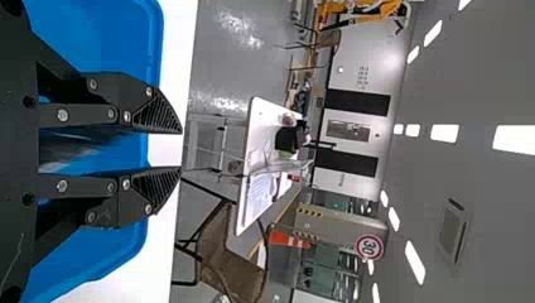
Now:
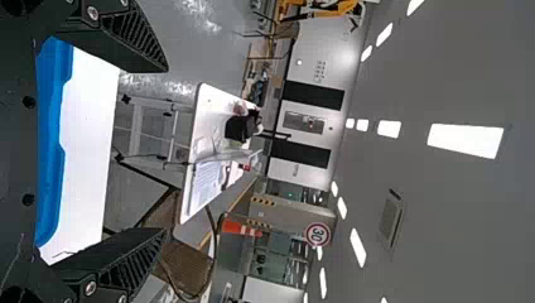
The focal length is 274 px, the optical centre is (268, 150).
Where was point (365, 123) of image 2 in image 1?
[416, 128]
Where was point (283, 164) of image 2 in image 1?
[328, 174]
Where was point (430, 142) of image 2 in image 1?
[496, 145]
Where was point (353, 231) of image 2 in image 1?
[409, 244]
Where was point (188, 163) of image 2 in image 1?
[243, 175]
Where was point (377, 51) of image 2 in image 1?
[425, 51]
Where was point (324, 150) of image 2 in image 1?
[372, 158]
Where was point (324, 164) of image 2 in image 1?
[372, 173]
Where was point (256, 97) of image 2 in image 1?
[299, 108]
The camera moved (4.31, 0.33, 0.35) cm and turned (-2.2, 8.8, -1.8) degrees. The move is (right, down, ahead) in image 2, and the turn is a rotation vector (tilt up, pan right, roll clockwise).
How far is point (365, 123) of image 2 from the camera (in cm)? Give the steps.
Match in image 1: (416, 128)
Lens distortion: small
Corrected for the turn = (416, 128) rotated by (2.2, -8.8, 1.8) degrees = (367, 123)
Parallax in x = 367 - 365 = 2 px, too small to triangulate
Depth by eye ≈ 680.9 cm
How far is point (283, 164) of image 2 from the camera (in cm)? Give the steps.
Match in image 1: (328, 174)
Lens distortion: small
Corrected for the turn = (328, 174) rotated by (2.2, -8.8, 1.8) degrees = (284, 164)
Parallax in x = 284 - 283 = 1 px, too small to triangulate
Depth by eye ≈ 954.3 cm
